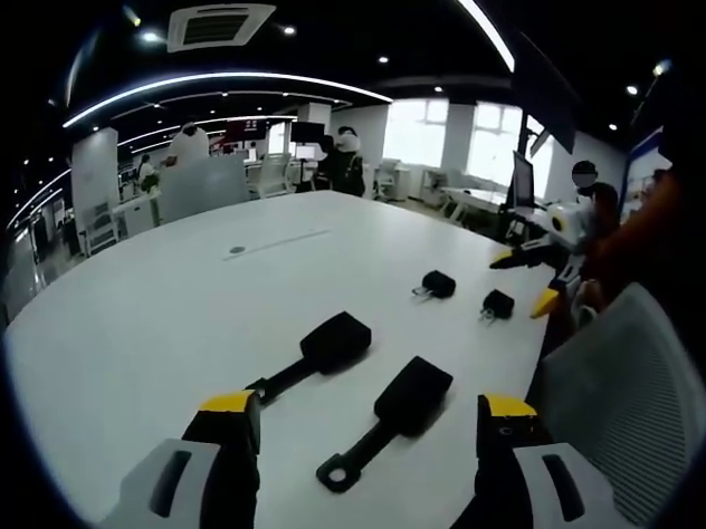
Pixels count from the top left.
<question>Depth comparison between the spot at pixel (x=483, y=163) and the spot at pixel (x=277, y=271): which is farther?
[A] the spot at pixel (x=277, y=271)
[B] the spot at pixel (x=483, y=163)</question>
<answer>B</answer>
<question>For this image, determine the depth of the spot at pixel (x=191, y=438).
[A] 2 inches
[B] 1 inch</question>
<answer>A</answer>
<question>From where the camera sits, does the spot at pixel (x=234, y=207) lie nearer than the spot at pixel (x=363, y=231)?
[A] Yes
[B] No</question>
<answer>B</answer>
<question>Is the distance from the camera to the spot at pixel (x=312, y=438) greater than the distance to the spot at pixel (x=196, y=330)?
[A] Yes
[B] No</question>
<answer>B</answer>
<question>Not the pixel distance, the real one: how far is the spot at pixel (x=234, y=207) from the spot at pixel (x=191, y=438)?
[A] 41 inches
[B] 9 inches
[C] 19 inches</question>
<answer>A</answer>
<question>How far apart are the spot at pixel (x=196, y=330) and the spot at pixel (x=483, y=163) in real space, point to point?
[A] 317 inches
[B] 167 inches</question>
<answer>B</answer>
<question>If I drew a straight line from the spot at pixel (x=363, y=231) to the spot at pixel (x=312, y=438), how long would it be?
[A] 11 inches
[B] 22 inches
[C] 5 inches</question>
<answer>B</answer>
